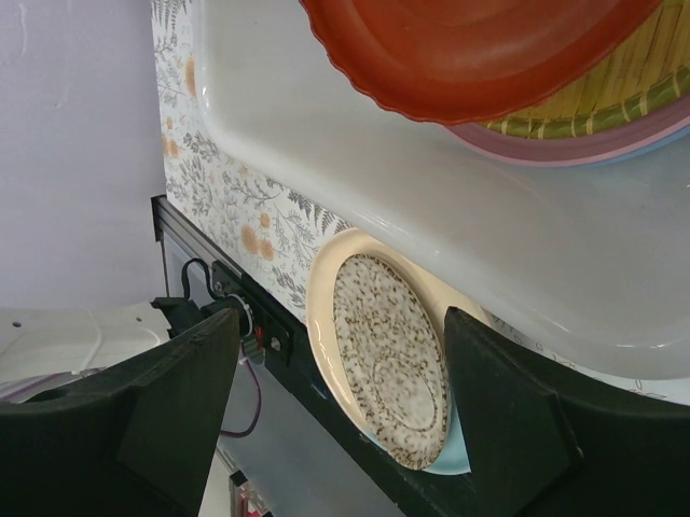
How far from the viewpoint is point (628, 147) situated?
19.5cm

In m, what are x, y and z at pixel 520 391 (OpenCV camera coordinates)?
(0.035, 0.026, 0.084)

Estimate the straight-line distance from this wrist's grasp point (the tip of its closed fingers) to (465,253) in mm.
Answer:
62

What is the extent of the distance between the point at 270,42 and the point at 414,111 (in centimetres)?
15.7

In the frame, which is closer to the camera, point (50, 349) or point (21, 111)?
point (50, 349)

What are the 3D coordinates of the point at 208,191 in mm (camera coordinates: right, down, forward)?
(-196, -103, 605)

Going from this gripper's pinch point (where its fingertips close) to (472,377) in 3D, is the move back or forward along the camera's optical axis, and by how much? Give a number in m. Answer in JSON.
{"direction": "back", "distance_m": 0.033}

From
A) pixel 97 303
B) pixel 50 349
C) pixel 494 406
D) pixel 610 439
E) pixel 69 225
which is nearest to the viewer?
pixel 610 439

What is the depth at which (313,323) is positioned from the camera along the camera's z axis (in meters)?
0.408

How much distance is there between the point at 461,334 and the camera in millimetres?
127

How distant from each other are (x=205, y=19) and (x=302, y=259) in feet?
0.883

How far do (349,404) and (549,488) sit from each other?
13.40 inches

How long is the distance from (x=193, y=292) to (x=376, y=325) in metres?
0.528

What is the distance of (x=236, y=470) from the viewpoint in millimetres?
882

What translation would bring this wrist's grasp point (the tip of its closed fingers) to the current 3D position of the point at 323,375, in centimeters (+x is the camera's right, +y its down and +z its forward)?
(-2.0, 9.1, 26.6)

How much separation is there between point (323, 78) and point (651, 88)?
0.212m

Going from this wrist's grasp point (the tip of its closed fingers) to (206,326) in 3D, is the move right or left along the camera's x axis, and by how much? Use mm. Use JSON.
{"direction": "left", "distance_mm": 38}

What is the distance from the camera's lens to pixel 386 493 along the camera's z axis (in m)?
0.498

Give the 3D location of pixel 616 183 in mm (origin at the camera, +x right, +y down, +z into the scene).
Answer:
(145, -43, 224)

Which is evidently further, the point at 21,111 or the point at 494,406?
the point at 21,111

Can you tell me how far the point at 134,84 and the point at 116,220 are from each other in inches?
9.21

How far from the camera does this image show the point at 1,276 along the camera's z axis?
2.150ft

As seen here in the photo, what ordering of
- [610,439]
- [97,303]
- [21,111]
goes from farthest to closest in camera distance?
1. [97,303]
2. [21,111]
3. [610,439]

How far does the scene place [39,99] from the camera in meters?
0.574

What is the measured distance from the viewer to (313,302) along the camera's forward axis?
39.7 cm

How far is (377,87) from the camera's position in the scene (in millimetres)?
189
